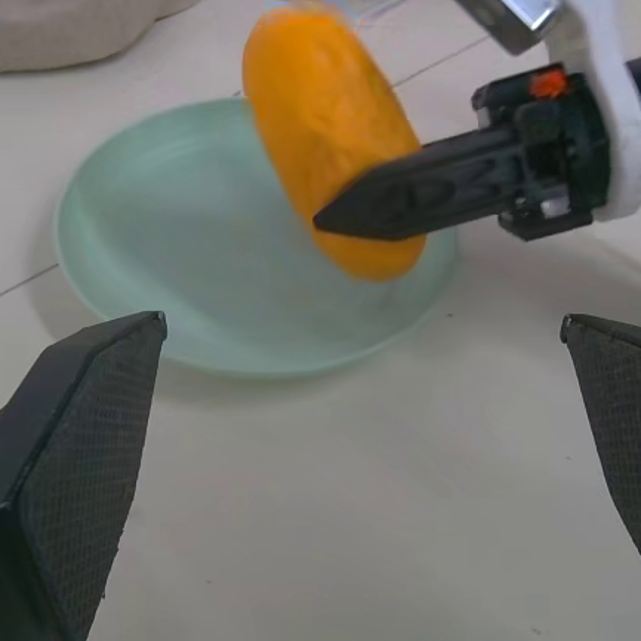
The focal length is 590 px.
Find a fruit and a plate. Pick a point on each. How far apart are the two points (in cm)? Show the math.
Fruit: pixel (335, 138), depth ~ 20.1 cm
Plate: pixel (166, 258), depth ~ 26.6 cm
Offset in the image plane ~ 8.3 cm
Depth offset = 26.6 - 20.1 = 6.5 cm
Distance = sqrt(offset in the image plane**2 + depth offset**2) = sqrt(8.3**2 + 6.5**2) = 10.5 cm
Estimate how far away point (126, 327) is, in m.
0.088
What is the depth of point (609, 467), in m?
0.089
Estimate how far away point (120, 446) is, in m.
0.080
